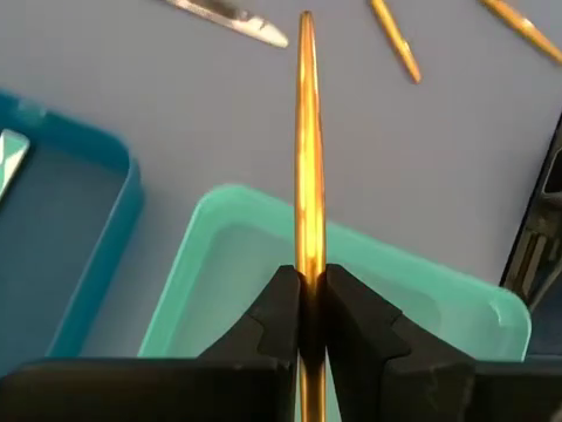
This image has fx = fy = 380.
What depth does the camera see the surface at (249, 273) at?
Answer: 25.1 centimeters
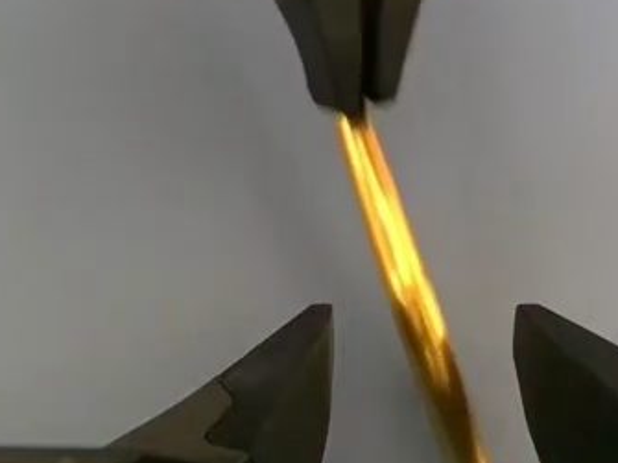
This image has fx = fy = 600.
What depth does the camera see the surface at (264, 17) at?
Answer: 16.1 centimeters
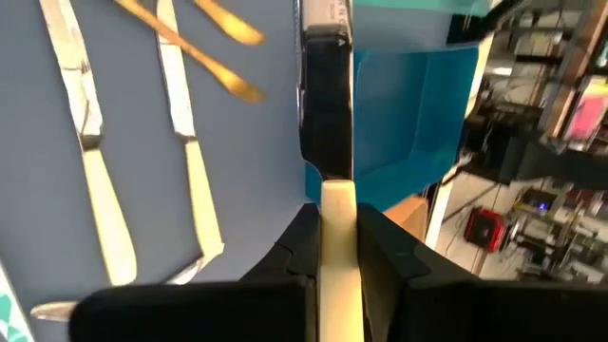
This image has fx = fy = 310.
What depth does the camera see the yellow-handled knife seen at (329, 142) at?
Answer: 10.0 centimeters
